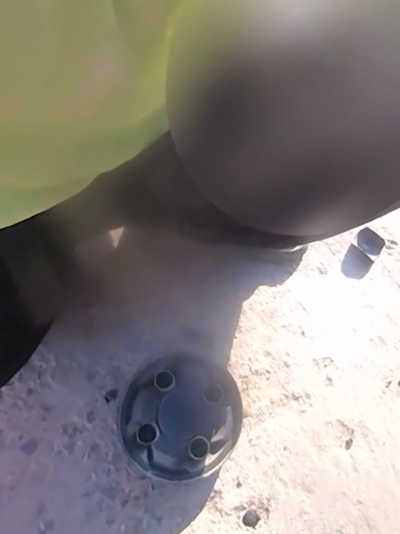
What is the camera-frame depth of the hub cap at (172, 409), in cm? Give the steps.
Edge pixels: (180, 352), (180, 482)
Real size across the line of sight: about 17.8 cm
Size in the image = 482 - 352 = 130 px
Focal length: about 390 px
Depth = focal length * real size / size in the image = 390 * 17.8 / 130 = 53.4 cm
